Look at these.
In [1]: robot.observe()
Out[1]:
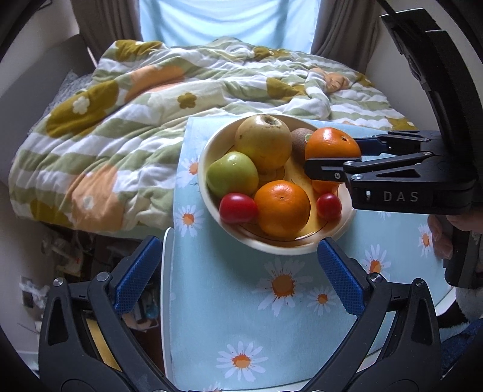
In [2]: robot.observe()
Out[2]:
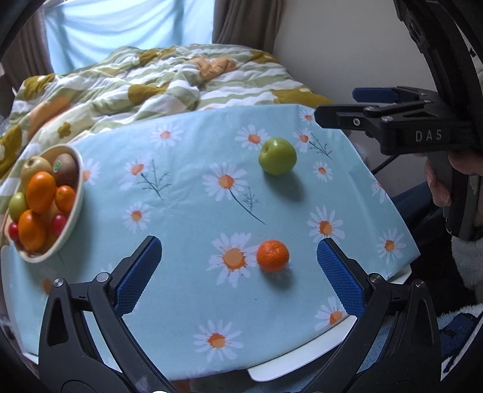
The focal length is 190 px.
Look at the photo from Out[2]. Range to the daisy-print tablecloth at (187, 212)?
approximately 22.4 cm
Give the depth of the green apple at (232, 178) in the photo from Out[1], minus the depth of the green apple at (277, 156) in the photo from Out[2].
-5.7 cm
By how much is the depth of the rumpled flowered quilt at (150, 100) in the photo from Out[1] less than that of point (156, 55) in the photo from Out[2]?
23.9 cm
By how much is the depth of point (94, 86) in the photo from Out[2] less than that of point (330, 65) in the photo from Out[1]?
33.6 cm
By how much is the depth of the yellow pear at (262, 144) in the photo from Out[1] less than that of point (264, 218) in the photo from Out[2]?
3.5 cm
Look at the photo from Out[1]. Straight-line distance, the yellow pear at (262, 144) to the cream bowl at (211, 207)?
approximately 8.7 cm
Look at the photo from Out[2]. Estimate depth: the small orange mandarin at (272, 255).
approximately 18.2 cm
